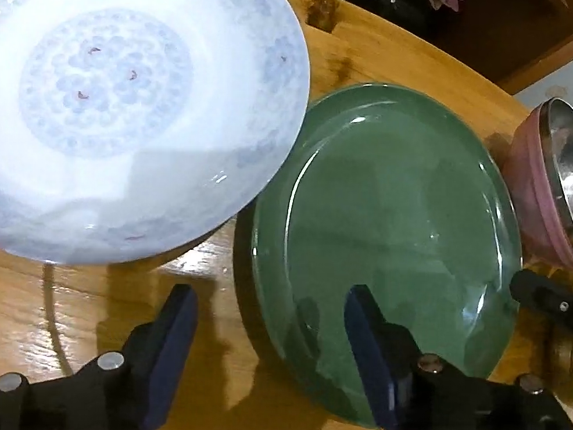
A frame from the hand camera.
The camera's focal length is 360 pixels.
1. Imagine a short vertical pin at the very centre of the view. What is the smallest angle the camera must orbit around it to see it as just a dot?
25 deg
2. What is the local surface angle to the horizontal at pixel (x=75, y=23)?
3 deg
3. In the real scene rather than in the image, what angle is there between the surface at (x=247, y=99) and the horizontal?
32 deg
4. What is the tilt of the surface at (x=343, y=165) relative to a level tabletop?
8 deg
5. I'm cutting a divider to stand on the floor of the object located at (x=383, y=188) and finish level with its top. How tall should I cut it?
0.5 inches
